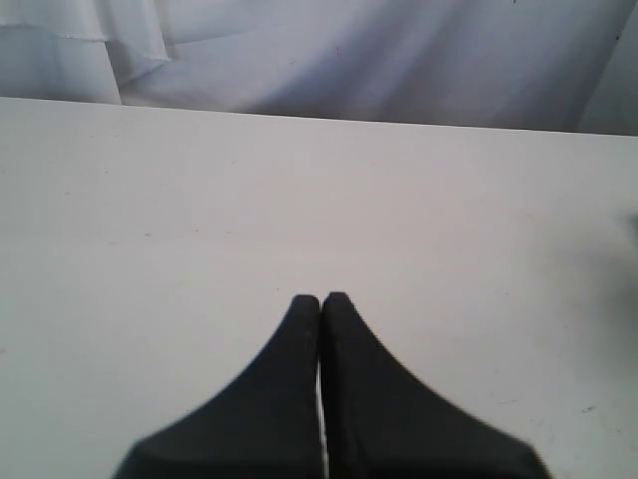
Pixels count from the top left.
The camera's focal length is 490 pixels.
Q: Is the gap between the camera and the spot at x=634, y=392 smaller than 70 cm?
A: Yep
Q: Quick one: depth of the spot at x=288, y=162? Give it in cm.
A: Roughly 57.4 cm
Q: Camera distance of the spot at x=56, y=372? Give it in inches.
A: Roughly 12.5 in
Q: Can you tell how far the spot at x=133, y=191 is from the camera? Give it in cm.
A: Roughly 50.6 cm
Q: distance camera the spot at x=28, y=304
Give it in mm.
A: Roughly 366 mm
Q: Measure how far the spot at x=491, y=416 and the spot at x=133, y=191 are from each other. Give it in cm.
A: Roughly 38.8 cm
